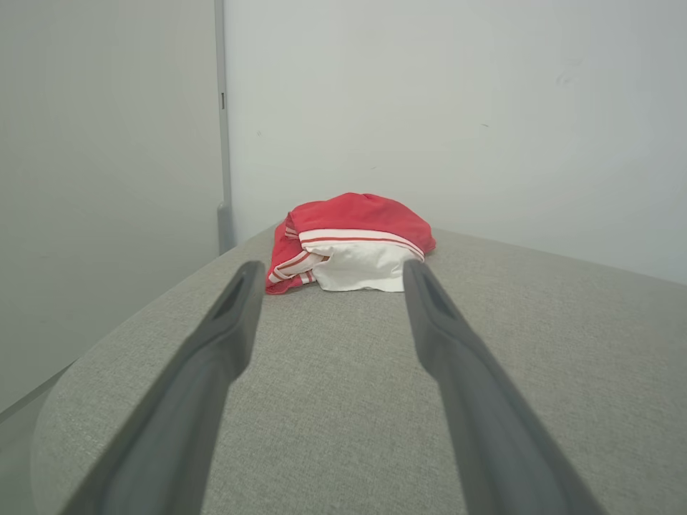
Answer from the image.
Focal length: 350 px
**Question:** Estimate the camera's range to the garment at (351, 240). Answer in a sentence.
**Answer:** The distance between the lens and the garment at (351, 240) is 14.7 in.

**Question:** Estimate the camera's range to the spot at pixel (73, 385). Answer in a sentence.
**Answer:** The distance between the lens and the spot at pixel (73, 385) is 11.4 in.

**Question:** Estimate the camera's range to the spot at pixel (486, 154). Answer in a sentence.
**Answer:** The distance between the lens and the spot at pixel (486, 154) is 26.2 in.

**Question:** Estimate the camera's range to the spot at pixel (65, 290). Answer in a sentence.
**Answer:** The distance between the lens and the spot at pixel (65, 290) is 23.4 in.

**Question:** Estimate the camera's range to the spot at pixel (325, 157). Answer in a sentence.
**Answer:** The distance between the lens and the spot at pixel (325, 157) is 31.5 in.

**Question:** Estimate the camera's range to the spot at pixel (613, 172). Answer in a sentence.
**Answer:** The distance between the lens and the spot at pixel (613, 172) is 23.5 in.

